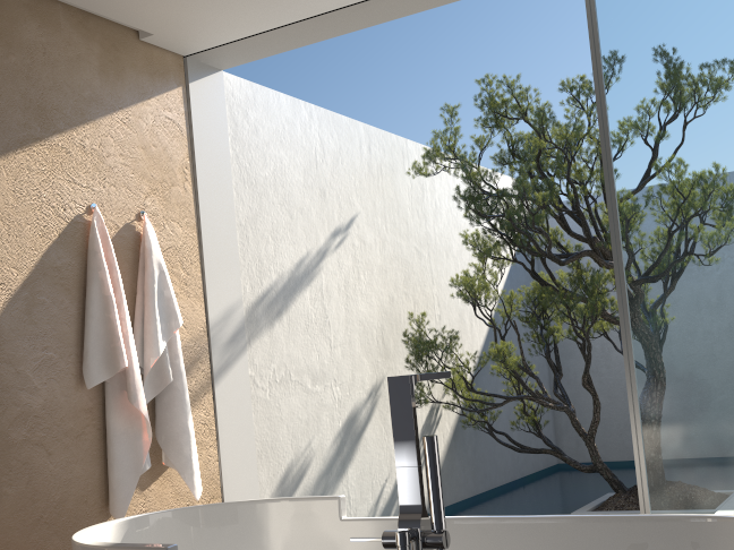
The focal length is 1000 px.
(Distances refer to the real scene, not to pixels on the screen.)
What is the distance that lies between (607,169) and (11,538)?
10.0 feet

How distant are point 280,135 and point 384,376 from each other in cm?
197

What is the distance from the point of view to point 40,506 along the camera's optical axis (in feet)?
14.2

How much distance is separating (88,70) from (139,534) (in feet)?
8.84

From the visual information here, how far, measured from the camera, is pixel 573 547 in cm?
284

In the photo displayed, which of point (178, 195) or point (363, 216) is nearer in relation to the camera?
point (178, 195)

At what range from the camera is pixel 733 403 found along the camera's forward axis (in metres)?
4.26

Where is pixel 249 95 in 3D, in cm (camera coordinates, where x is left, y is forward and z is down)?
(73, 627, -111)

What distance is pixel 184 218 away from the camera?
552 centimetres

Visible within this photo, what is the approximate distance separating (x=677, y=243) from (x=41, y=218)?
285 cm

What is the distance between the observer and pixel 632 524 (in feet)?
9.09

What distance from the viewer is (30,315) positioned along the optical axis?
14.5 feet

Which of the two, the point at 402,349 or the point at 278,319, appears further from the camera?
the point at 402,349

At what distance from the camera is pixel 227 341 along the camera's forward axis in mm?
5701

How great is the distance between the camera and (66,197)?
187 inches

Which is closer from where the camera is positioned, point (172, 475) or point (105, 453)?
point (105, 453)

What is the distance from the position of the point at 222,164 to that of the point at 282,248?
0.74 meters

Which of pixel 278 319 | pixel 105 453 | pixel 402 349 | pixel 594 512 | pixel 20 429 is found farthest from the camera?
pixel 402 349

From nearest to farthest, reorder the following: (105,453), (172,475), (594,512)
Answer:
(105,453), (172,475), (594,512)

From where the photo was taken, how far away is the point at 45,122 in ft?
15.4

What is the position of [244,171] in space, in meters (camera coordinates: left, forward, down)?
(0.75, 6.10, -0.63)

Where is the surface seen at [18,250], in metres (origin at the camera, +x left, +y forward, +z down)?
(1.56, 4.43, -0.11)

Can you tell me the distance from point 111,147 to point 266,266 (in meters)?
1.42
